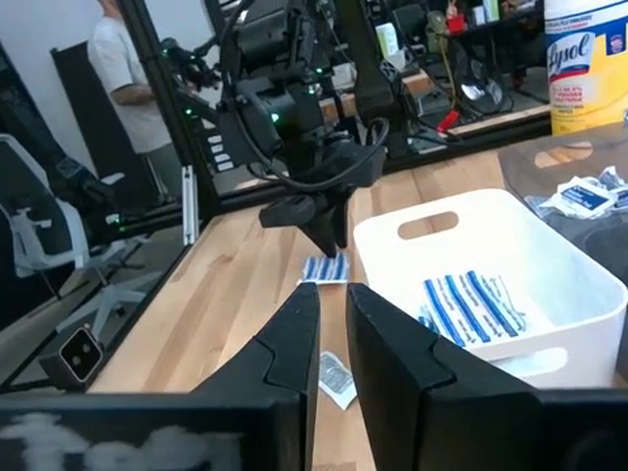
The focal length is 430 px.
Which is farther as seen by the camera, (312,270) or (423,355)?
(312,270)

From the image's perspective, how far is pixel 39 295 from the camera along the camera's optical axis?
293.2 cm

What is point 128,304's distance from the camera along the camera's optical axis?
238.1 cm

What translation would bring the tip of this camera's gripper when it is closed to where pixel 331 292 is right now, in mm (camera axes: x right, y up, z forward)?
(12, -43, 352)

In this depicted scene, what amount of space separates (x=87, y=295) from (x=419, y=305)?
118.70 inches

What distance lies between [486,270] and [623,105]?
380 millimetres

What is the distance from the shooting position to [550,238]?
305 mm

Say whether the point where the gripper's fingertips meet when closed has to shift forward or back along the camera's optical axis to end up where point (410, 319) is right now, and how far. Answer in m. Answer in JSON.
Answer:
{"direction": "back", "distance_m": 0.024}

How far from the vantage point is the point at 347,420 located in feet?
1.001

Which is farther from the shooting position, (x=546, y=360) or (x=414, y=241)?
(x=414, y=241)

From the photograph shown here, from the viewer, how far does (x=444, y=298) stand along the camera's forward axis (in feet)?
1.157

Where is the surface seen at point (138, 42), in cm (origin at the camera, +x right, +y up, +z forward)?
(-29.3, 32.1, 69.6)

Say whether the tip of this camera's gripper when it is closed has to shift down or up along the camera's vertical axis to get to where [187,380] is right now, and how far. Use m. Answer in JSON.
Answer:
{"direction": "down", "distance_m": 0.117}

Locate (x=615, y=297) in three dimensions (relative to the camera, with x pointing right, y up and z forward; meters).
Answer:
(0.163, -0.034, 0.234)

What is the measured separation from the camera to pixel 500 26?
3516mm

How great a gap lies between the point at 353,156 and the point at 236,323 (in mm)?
220

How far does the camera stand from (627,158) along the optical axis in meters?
0.432

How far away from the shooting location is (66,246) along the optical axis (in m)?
2.008

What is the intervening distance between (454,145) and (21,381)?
2.391 meters

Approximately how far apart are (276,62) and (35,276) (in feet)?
10.376

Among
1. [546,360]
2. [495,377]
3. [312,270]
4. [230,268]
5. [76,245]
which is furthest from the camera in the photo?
[76,245]

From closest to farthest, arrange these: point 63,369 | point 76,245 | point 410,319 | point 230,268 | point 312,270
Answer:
point 410,319 → point 63,369 → point 312,270 → point 230,268 → point 76,245

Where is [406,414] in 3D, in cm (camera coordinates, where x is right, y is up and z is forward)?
(1.5, -2.9, 6.9)

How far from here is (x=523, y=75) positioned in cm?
361.0

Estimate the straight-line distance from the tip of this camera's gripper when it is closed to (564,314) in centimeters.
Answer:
26.2

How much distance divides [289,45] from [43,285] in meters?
3.213

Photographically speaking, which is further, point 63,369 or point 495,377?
point 63,369
